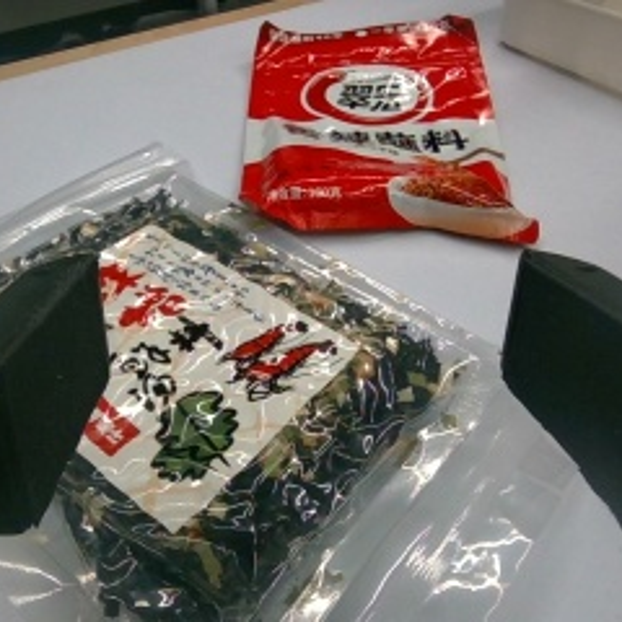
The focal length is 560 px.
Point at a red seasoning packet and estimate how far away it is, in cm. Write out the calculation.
Position in the image: (371, 123)
Edges: (246, 115), (497, 131)
Apparent size = sqrt((497 - 246)**2 + (131 - 115)**2) = 252 px
Physical size ~ 15.7 cm
Distance = focal length * physical size / apparent size = 560 * 15.7 / 252 = 34.9 cm
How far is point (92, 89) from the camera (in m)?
0.396
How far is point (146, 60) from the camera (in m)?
0.432
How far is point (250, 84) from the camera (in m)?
0.404
